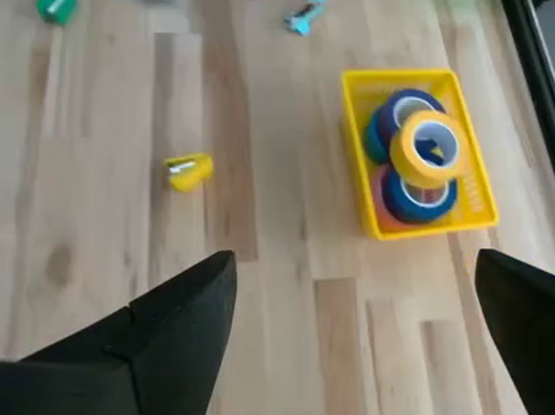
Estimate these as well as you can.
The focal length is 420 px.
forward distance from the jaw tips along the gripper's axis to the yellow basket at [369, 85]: 11.8 inches.
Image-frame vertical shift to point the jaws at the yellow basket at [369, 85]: Up.
